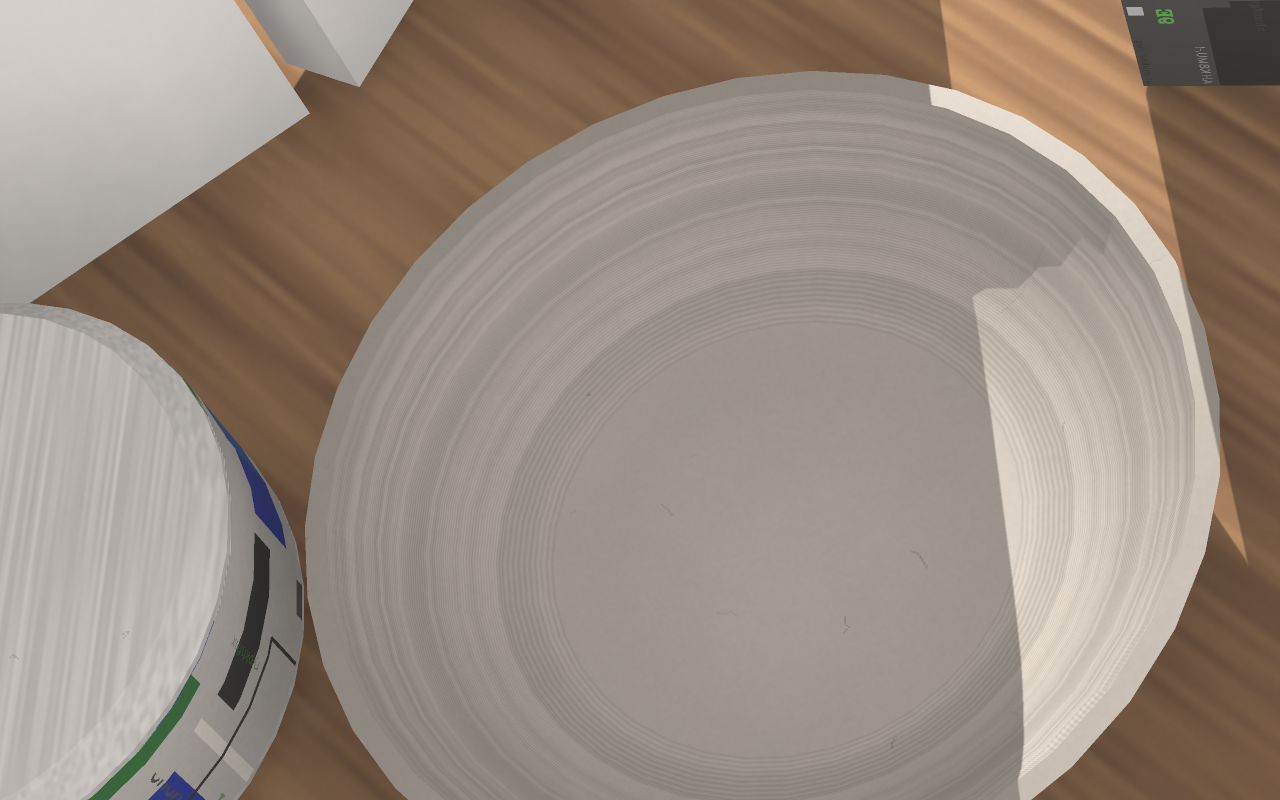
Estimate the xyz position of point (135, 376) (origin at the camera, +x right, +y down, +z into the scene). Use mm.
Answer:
(-68, -3, 426)

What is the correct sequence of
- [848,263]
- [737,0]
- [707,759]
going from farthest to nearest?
[737,0] → [848,263] → [707,759]

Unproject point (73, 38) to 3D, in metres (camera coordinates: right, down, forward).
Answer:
(-0.080, -0.051, 0.449)

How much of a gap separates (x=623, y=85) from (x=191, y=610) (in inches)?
4.37

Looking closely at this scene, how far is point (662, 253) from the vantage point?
441 millimetres

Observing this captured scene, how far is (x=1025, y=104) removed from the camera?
44.8 cm

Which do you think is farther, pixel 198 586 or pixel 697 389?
pixel 697 389

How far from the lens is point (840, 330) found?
434 mm

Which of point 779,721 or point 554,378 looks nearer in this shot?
point 779,721

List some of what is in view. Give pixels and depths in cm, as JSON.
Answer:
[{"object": "bowl", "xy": [767, 461], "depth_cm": 42.8}]

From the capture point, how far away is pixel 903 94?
426 millimetres

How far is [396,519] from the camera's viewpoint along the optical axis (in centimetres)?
42.7

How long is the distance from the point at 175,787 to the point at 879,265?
0.118 metres

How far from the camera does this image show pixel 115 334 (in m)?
0.433

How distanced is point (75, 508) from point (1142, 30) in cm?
15.7

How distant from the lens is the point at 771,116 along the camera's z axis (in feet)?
1.424

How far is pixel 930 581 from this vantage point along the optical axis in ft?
1.353
